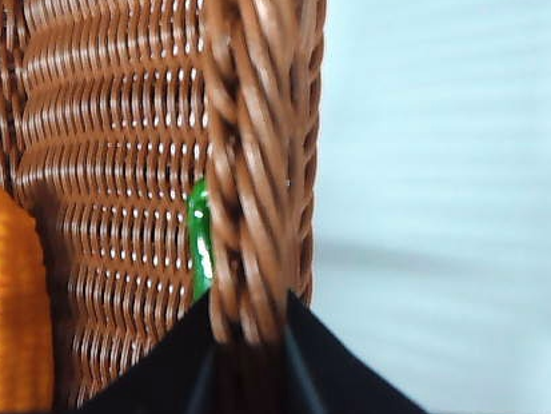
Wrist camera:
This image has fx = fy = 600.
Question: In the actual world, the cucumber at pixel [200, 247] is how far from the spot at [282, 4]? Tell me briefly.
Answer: 8.2 cm

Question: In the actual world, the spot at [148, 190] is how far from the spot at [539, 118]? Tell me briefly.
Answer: 17.9 cm

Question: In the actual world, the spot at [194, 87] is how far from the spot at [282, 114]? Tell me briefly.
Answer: 8.8 cm

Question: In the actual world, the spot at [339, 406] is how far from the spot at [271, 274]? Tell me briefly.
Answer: 2.8 cm

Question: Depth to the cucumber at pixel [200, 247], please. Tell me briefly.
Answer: Around 16.6 cm.

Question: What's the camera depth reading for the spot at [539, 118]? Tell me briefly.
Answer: The spot at [539, 118] sits about 27.3 cm away.

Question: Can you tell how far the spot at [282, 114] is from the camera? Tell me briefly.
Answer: 10.5 cm or so.

